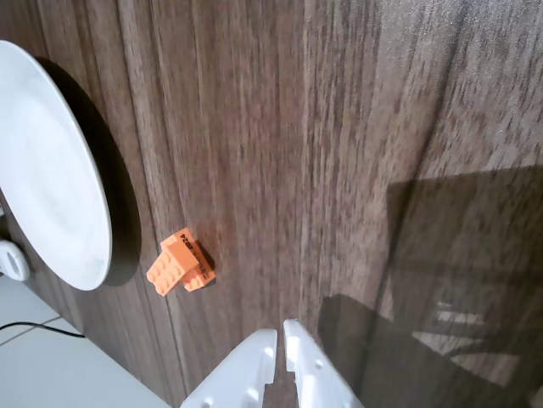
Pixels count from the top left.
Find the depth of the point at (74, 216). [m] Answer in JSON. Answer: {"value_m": 0.254}
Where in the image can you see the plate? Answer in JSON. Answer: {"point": [50, 170]}
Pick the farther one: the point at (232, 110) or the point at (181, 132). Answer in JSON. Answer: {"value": "point at (181, 132)"}
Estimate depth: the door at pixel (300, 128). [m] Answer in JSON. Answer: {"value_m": null}
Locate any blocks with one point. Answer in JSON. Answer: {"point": [180, 264]}
